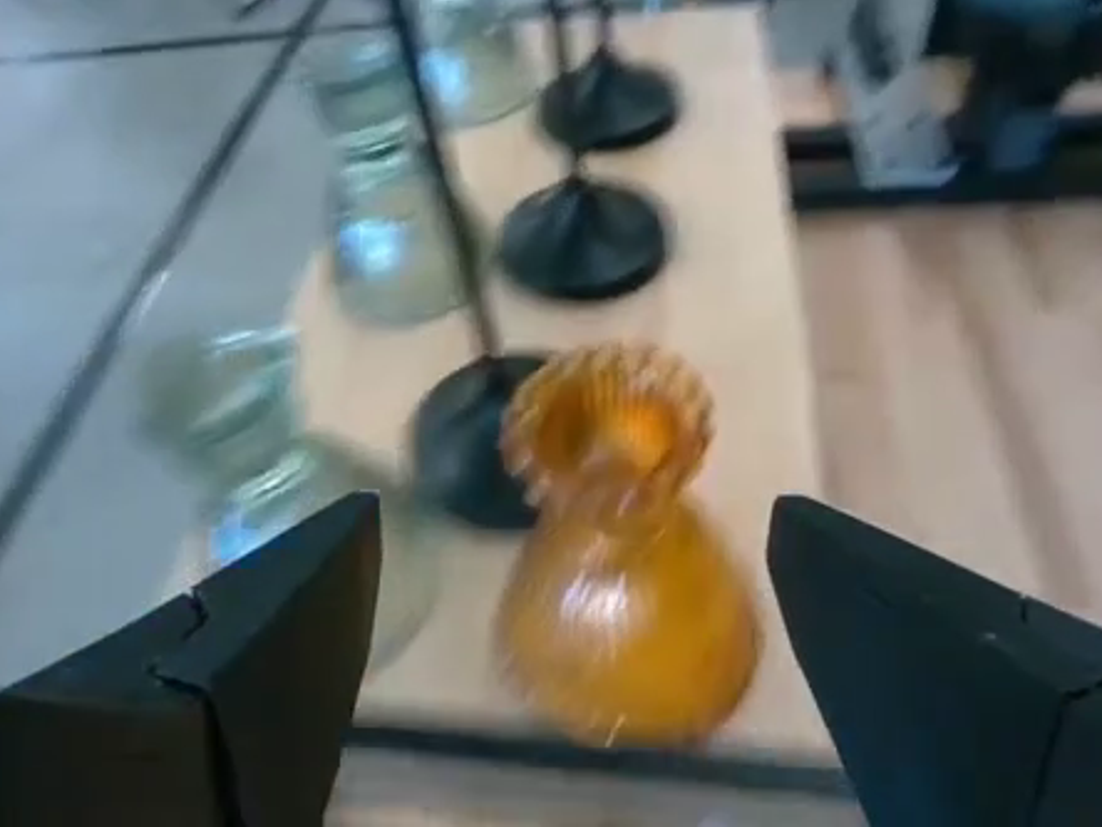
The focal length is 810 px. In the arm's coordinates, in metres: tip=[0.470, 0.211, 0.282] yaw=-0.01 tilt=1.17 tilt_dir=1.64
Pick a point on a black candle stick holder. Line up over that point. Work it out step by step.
Black candle stick holder: pixel (611, 103)
Spot straight below the gripper: (639, 777)
Error right in the image ≈ 0.023 m, ignoring height (the point only appears left of the landing spot because of the viewpoint)
Error up in the image ≈ 0.287 m
Image right, in the arm's axes = (cos(yaw), sin(yaw)) = (cos(-0.01), sin(-0.01)) = (1.000, -0.010)
Image up, in the arm's axes = (-sin(yaw), cos(yaw)) = (0.010, 1.000)
Move = error right * image right + error up * image up = 0.023 * (1.000, -0.010) + 0.287 * (0.010, 1.000) = (0.026, 0.287) m
Goal = tip + move = (0.470, 0.211) + (0.026, 0.287) = (0.496, 0.498) m
Distance to move = sqrt(0.026^2 + 0.287^2) = 0.288 m
Lined up before moving (within 0.02 m)? 0.288 >= 0.02, so no
